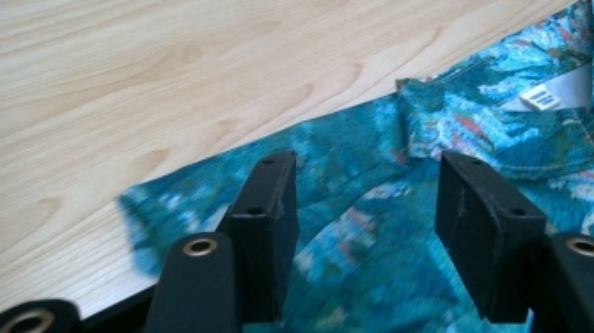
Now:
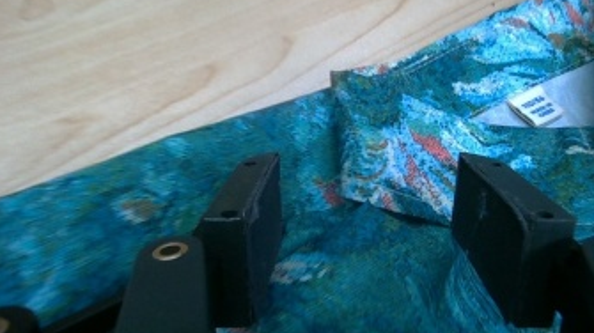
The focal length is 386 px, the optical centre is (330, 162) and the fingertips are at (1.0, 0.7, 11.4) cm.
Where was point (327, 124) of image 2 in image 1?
[395, 114]
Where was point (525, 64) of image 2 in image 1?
[530, 70]
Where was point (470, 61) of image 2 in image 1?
[490, 71]
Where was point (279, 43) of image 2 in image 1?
[352, 68]
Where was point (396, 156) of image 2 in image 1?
[444, 130]
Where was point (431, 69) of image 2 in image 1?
[462, 78]
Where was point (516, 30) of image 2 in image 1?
[522, 48]
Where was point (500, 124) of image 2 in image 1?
[515, 110]
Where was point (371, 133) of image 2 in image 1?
[427, 115]
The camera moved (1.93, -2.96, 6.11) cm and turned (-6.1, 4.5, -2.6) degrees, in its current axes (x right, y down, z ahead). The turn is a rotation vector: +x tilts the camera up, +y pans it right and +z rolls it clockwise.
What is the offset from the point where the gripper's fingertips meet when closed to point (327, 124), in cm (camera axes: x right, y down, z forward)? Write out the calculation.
Same point in image 1: (395, 114)
Lens distortion: small
Without the rotation = (395, 114) rotated by (6.1, -4.5, 2.6) degrees = (368, 75)
Disparity in y = 75 - 124 = -49 px
Pixels from centre = 75 - 162 = -87 px
Depth = (focal length * move down - pixels from centre * move ahead) / disparity = (386 * (-2.96) - (-87) * 6.11) / (-49) = (-1142.56 - (-531.57)) / (-49) = -610.99 / (-49) = 12.5 cm
Right of the camera = (x - centre x) * depth / focal length = (327 - 330) * 12.5 / 386 = -0.1 cm
Down from the camera = (y - centre y) * depth / focal length = (124 - 162) * 12.5 / 386 = -1.2 cm
From the fingertips = (right, down, depth) - fingertips = (-0.1, -1.2, 12.5) - (1.0, 0.7, 11.4) = (-1.1, -1.9, 1.1) cm
Would the fingertips close on that exact spot? no
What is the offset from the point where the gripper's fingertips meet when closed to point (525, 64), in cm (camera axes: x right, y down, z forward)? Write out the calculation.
Same point in image 1: (530, 70)
Lens distortion: small
Without the rotation = (530, 70) rotated by (6.1, -4.5, 2.6) degrees = (503, 38)
Disparity in y = 38 - 64 = -26 px
Pixels from centre = 38 - 162 = -124 px
Depth = (focal length * move down - pixels from centre * move ahead) / disparity = (386 * (-2.96) - (-124) * 6.11) / (-26) = (-1142.56 - (-757.64)) / (-26) = -384.92 / (-26) = 14.8 cm
Right of the camera = (x - centre x) * depth / focal length = (525 - 330) * 14.8 / 386 = 7.5 cm
Down from the camera = (y - centre y) * depth / focal length = (64 - 162) * 14.8 / 386 = -3.8 cm
From the fingertips = (right, down, depth) - fingertips = (7.5, -3.8, 14.8) - (1.0, 0.7, 11.4) = (6.5, -4.5, 3.4) cm
Would the fingertips close on that exact spot? no
